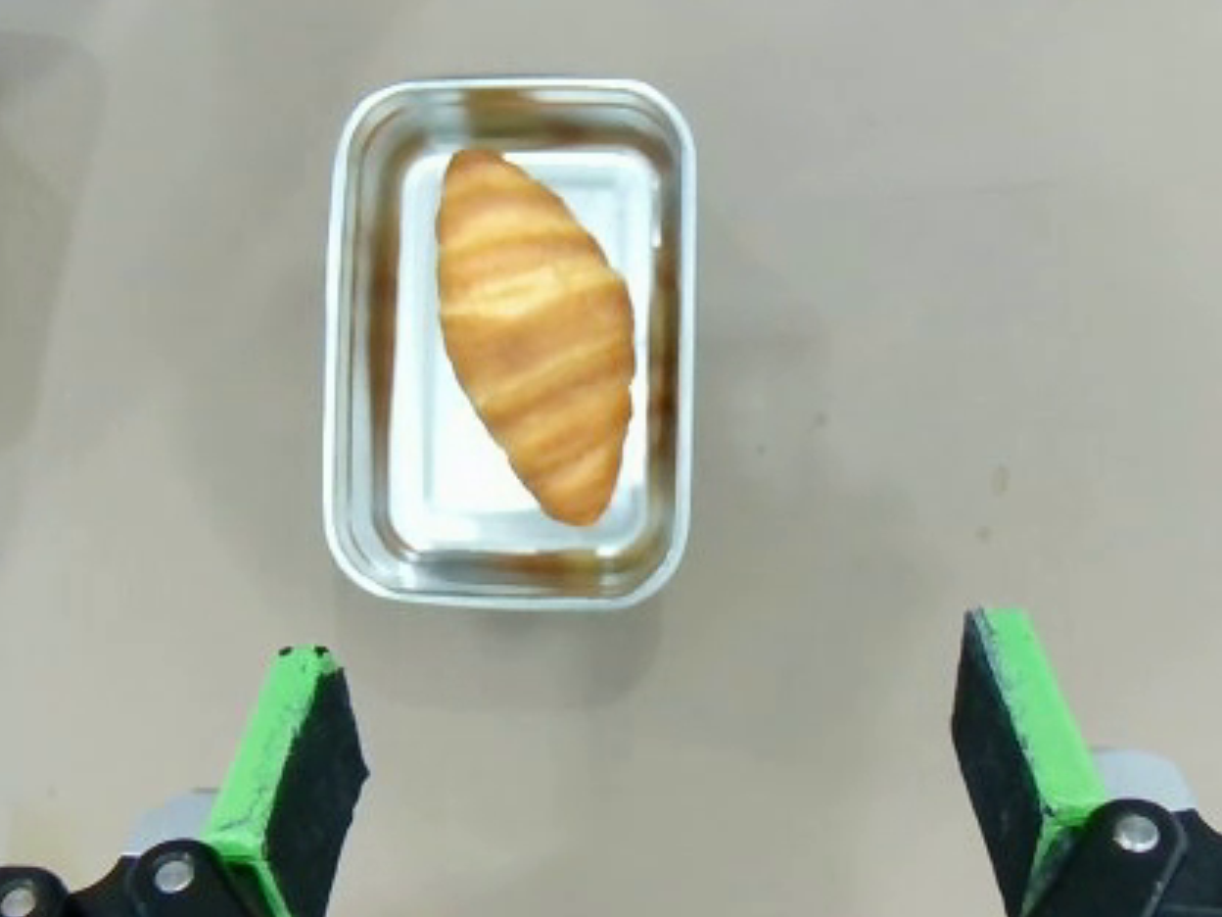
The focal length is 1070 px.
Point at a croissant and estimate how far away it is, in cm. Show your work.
Location: (533, 304)
Edges: (536, 183), (536, 498)
Size in the image = 498 - 183 = 315 px
True size: about 11.6 cm
Depth = focal length * true size / size in the image = 1070 * 11.6 / 315 = 39.4 cm
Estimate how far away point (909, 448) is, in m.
0.416
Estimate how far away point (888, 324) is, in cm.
41.6
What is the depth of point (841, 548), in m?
0.416
